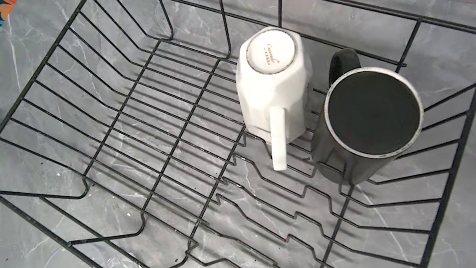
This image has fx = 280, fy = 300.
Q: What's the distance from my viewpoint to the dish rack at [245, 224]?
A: Looks like 0.357 meters.
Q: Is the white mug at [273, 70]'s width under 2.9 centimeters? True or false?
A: False
